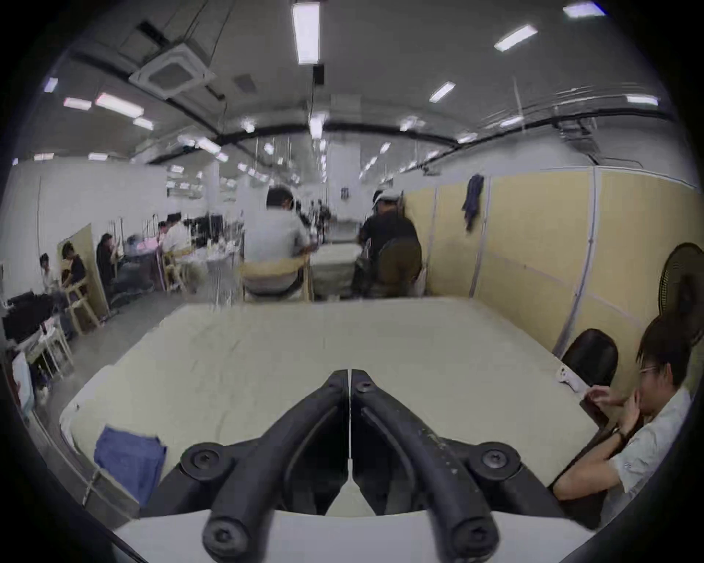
Operator: Which object lies further away from the lens, the spot at <205, 157> or the spot at <281, 201>?
Robot: The farther one is the spot at <205, 157>.
Operator: What's the as-the-crow-flies distance from the spot at <333, 253> to the spot at <495, 241>?
Robot: Somewhere around 1.84 meters.
Operator: Quick one: depth of the spot at <451, 278>?
Robot: The spot at <451, 278> sits about 2.13 meters away.
Operator: Estimate the camera's range to the spot at <333, 253>.
Robot: Close to 2.61 meters.
Operator: The spot at <205, 157> and the spot at <254, 301>: distance?
Robot: I'd say 7.17 meters.
Operator: I'd like the distance from the camera to the spot at <254, 301>.
Robot: 1.41 meters from the camera.
Operator: Would you say the spot at <282, 224> sits under 2 meters away from the camera?
Robot: yes
